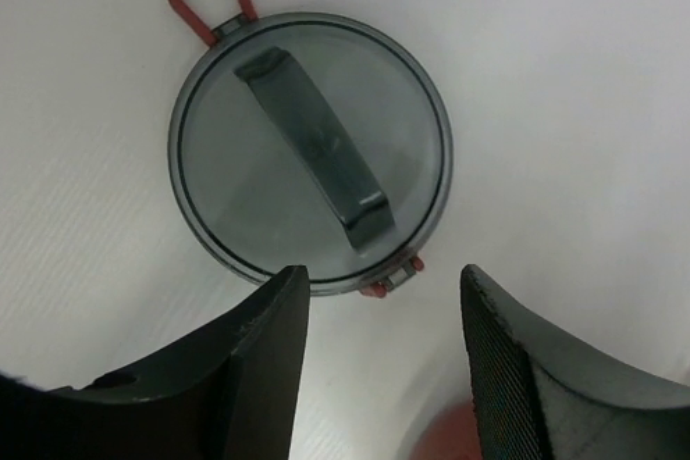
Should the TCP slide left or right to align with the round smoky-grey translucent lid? Left!
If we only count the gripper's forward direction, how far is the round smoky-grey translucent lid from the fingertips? About 9.3 centimeters along the axis.
